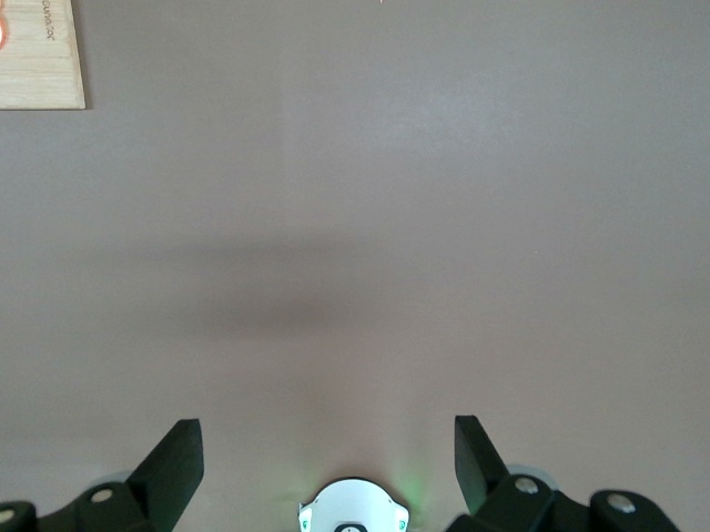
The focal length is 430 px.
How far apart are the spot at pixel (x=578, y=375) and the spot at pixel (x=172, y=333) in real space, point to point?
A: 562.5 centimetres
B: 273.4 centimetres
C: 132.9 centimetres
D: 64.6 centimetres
D
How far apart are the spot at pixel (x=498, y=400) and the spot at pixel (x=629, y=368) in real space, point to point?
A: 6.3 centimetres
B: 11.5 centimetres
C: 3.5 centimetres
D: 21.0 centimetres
D
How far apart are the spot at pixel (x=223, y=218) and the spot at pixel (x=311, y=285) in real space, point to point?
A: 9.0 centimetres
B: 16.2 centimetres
B
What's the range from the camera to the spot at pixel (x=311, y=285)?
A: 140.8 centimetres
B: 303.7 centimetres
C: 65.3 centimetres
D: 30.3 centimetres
C
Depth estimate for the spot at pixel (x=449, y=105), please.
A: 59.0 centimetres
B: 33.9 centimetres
A
